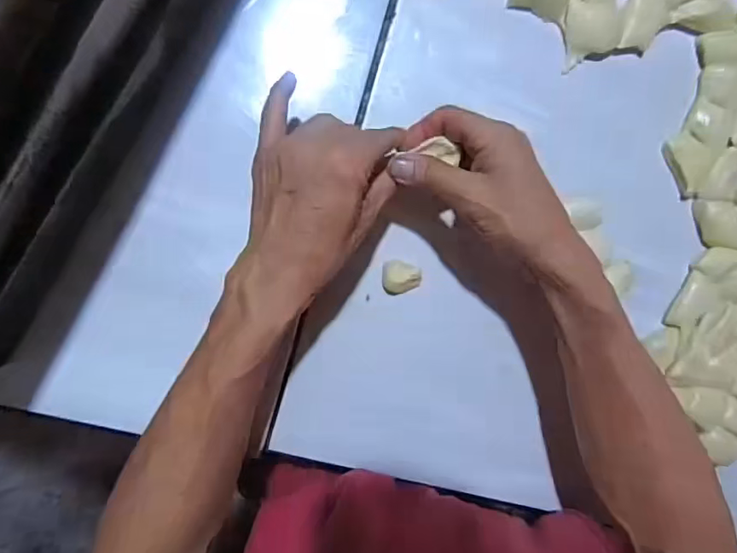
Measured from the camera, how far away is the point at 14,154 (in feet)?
0.930

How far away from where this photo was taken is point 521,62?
1.356 feet

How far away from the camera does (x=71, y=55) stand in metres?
0.286

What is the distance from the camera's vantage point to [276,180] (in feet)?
1.009

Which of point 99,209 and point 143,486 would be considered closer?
point 143,486

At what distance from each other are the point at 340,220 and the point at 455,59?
20.0cm

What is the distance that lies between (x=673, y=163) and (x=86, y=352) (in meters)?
0.499

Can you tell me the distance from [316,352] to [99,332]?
171 millimetres

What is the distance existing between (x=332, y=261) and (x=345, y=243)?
0.54 inches

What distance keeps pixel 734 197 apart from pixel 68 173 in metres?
0.509

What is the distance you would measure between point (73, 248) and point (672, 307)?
484 mm

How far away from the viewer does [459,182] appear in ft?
1.069

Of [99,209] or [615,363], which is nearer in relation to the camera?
[615,363]

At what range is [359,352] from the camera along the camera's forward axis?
0.470 m

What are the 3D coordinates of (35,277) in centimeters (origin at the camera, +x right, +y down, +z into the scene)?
(-22.2, 0.1, 35.7)

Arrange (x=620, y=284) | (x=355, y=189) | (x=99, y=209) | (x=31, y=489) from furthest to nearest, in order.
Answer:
(x=31, y=489), (x=620, y=284), (x=99, y=209), (x=355, y=189)

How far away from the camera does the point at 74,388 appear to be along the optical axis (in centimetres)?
39.5

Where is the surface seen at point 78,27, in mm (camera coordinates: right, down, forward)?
(-154, -132, 282)

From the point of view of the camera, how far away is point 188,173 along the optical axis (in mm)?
409

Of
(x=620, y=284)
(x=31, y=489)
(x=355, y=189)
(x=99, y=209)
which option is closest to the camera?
(x=355, y=189)

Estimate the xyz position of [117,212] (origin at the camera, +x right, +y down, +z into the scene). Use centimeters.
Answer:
(-19.2, -4.9, 40.5)

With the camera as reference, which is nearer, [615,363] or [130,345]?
[615,363]

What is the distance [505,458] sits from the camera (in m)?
0.441
